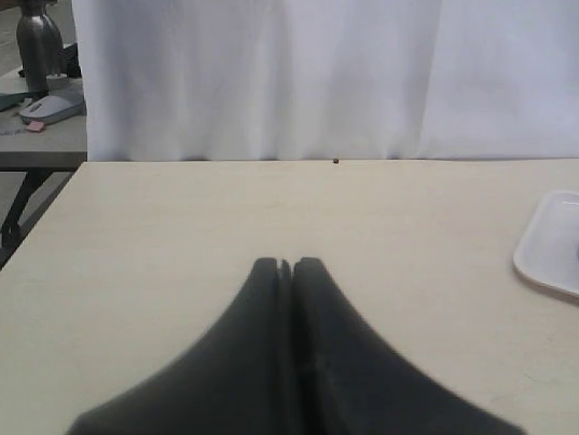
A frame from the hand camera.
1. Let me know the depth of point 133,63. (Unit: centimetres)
Maybe 60.6 centimetres.
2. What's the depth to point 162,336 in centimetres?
40.5 centimetres, roughly.
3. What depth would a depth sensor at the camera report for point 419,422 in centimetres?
Roughly 5.9 centimetres from the viewpoint.
